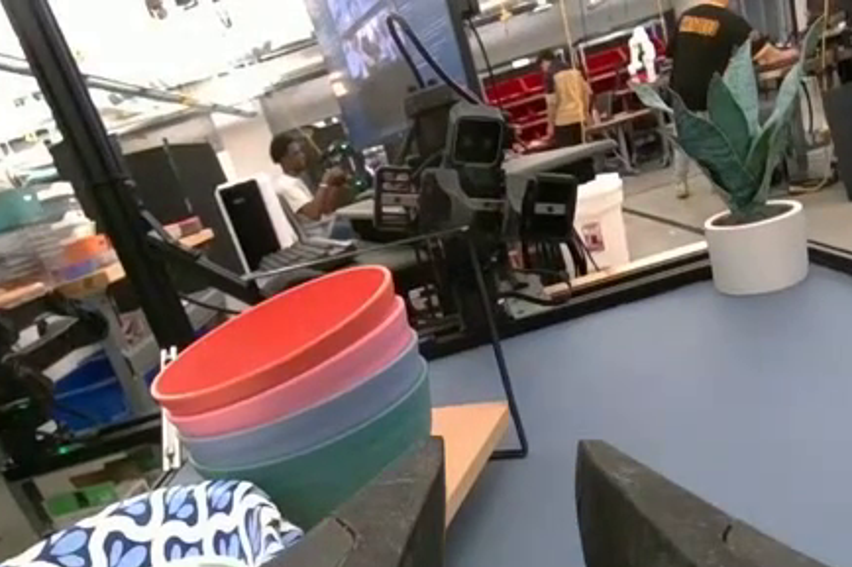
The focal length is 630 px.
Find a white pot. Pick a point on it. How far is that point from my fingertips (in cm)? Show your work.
Where the fingertips would meet: pixel (508, 463), depth ≈ 10.9 cm
White pot: pixel (756, 252), depth ≈ 68.1 cm
Ahead = object depth − fingertip depth = 68.1 − 10.9 = 57.2 cm
Right of the fingertips ≈ 32.4 cm
Down from the fingertips ≈ -13.1 cm
Straight-line distance = √(ahead² + right² + down²) = √(57.2² + 32.4² + (-13.1)²) = 67.0 cm
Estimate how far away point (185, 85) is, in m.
3.943
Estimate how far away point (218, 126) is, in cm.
406.6
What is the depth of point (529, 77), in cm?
410.9
